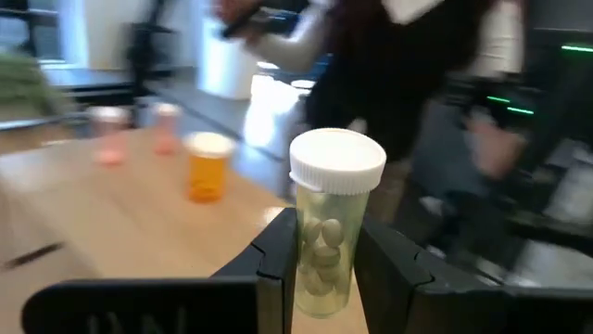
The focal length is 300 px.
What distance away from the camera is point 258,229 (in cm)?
34.1

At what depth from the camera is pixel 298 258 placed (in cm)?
9.4

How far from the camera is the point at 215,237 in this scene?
1.028 ft

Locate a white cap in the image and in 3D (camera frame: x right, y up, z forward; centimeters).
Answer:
(337, 161), at (1.0, 0.2, 8.1)

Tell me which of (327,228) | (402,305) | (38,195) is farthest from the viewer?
(38,195)

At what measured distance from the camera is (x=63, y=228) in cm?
27.5

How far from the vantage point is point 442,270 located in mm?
62

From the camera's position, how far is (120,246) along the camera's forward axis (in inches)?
10.72

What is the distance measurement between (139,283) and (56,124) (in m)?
0.809

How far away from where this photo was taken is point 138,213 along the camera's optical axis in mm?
319

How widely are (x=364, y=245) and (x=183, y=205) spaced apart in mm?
308

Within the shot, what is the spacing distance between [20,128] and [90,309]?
779 millimetres

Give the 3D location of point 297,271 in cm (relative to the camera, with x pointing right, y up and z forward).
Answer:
(0.0, -3.3, 9.9)

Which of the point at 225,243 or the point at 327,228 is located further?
the point at 225,243

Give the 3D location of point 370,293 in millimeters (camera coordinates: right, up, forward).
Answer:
(20, -34, 83)

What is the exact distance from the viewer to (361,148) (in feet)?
0.286

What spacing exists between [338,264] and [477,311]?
54 millimetres

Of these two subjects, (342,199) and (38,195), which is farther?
(38,195)
